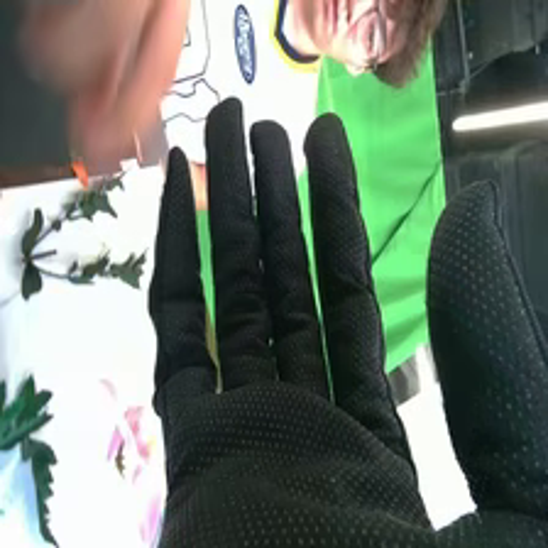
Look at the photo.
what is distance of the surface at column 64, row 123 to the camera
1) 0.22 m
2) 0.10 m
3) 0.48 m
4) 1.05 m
1)
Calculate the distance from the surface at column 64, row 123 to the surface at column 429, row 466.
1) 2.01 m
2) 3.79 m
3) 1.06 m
2)
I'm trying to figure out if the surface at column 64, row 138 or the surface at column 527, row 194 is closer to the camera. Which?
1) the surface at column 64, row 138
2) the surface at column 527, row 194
1)
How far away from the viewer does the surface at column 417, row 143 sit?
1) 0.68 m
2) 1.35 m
2)
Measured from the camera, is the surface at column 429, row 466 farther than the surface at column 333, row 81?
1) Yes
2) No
1)
